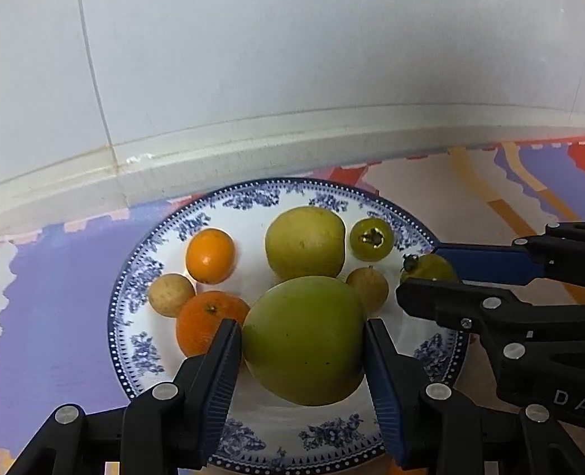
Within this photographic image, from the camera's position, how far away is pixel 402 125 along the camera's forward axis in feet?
0.976

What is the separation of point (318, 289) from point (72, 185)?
0.760 ft

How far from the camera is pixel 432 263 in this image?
15.1cm

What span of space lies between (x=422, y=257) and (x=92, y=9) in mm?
259

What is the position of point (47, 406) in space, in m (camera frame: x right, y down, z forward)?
(-0.145, 0.099, 0.145)

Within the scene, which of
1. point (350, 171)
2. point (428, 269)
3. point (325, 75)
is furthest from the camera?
point (350, 171)

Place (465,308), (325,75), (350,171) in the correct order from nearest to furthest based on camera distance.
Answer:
(465,308)
(325,75)
(350,171)

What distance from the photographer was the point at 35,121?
0.656ft

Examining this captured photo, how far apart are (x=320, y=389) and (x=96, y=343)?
151mm

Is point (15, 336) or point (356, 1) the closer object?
point (15, 336)

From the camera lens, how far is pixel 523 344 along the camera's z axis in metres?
0.081

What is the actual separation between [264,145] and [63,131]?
165 mm

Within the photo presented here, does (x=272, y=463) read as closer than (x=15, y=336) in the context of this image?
Yes

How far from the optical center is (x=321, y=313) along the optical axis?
10.8 centimetres

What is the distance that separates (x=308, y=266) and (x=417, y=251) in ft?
0.270

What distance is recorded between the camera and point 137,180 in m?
0.252

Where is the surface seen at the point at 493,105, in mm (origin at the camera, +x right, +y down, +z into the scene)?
(228, -152, 322)

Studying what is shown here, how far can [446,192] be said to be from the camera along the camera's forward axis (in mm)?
289

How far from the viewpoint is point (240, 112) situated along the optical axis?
259mm

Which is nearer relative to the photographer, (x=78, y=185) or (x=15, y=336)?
(x=15, y=336)

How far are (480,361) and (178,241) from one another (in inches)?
8.43

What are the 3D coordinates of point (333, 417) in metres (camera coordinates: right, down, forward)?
(0.019, 0.085, 0.146)

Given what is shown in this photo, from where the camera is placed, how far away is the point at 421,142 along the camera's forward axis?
1.015 ft
